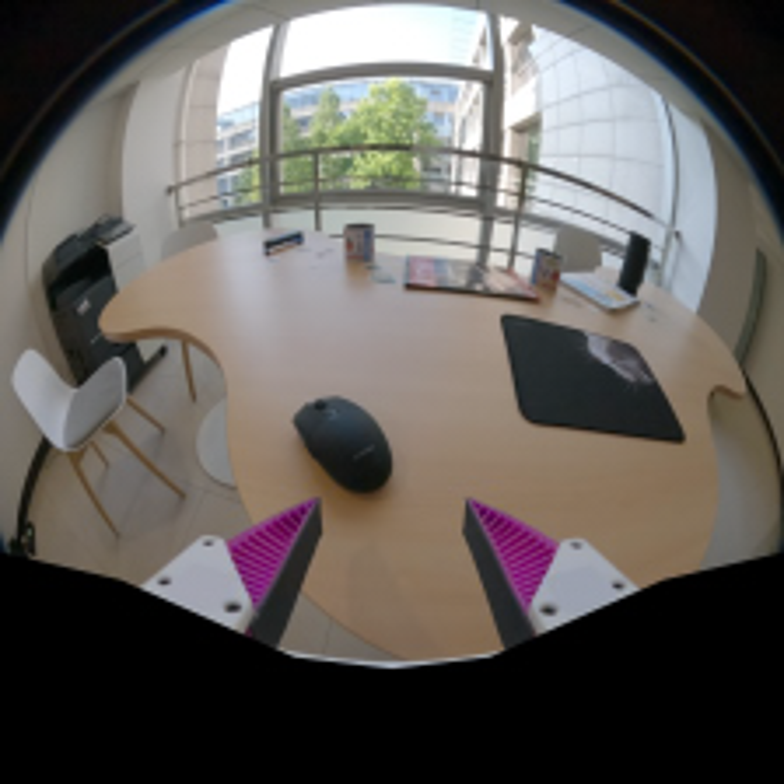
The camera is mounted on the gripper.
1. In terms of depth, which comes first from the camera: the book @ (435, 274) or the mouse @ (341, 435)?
The mouse.
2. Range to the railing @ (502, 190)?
Approx. 152.7cm.
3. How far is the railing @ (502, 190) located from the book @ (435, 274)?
Approx. 150.1cm.
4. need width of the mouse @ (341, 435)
Approx. 5.9cm.
